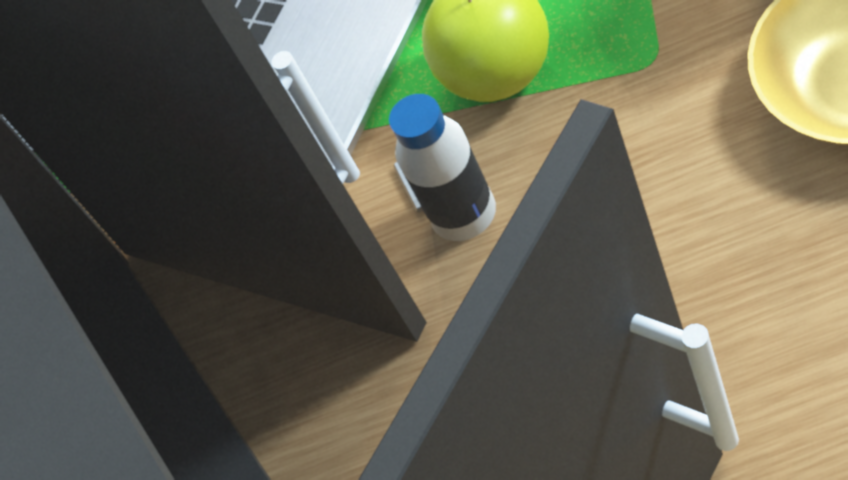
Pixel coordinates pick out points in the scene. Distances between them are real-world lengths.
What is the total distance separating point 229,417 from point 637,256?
0.378m

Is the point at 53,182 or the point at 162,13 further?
the point at 53,182

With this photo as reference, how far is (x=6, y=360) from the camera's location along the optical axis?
1.953 ft

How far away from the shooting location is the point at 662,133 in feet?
3.161

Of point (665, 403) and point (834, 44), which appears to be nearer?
point (665, 403)

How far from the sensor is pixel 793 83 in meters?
0.946

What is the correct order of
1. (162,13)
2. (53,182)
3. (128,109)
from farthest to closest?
(53,182) → (128,109) → (162,13)

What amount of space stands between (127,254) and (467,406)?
20.78 inches

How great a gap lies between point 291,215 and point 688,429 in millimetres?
240

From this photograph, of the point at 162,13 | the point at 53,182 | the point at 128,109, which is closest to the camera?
the point at 162,13

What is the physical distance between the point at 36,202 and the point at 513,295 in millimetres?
482

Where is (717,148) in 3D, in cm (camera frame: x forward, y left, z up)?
(94.7, -17.9, 5.6)

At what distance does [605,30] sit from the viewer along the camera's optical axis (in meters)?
1.017

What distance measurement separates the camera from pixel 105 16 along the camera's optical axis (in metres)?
0.723

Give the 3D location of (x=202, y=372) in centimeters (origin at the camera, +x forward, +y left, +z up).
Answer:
(97.0, 13.8, -8.3)

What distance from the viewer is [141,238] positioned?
3.241 feet

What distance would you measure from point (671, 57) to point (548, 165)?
44.5cm

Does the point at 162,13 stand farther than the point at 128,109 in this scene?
No

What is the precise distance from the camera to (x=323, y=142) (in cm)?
83.8

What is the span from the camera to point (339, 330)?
3.140 ft

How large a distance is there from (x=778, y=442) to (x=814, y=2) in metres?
0.285

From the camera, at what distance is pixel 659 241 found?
36.41 inches

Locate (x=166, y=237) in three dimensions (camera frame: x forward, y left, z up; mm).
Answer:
(965, 160, 2)
